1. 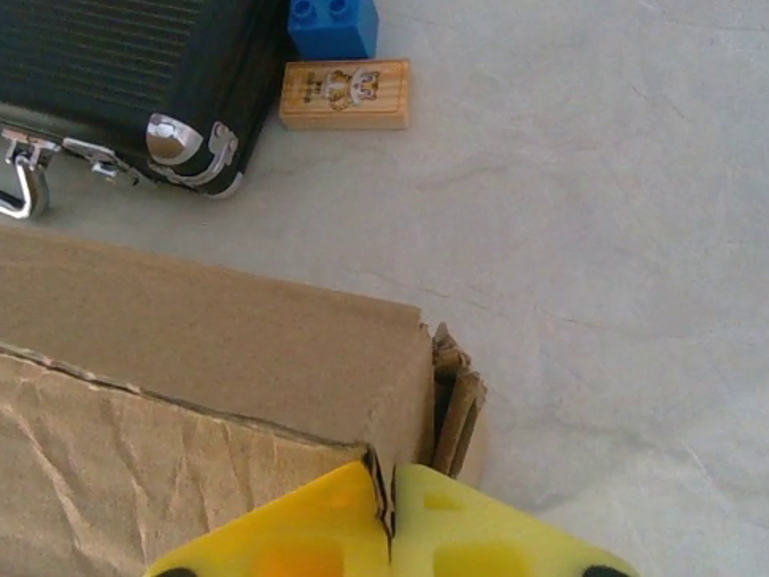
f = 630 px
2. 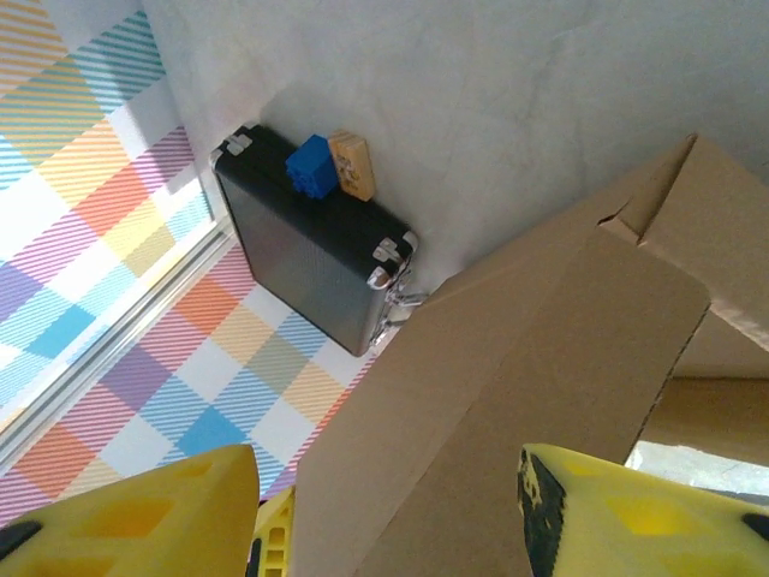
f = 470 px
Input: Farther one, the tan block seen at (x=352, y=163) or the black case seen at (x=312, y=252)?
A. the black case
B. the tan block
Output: A
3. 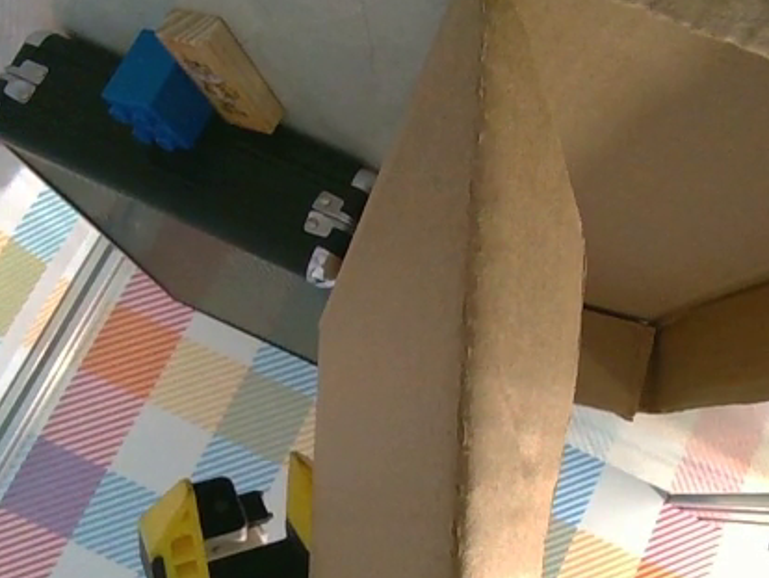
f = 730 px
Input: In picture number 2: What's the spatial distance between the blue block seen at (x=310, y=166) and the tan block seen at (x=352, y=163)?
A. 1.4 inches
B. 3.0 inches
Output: A
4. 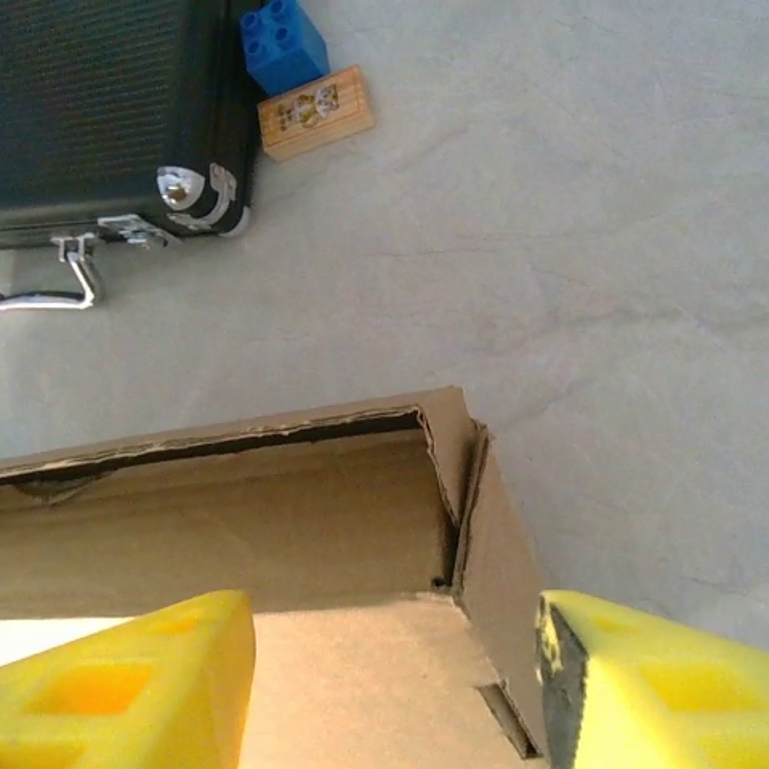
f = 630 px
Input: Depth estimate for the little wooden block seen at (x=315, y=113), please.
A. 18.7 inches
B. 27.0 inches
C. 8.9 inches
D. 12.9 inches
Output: D
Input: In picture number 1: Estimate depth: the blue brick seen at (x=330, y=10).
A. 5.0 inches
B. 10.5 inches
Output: B
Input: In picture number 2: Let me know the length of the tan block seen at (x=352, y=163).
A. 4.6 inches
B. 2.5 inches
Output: B
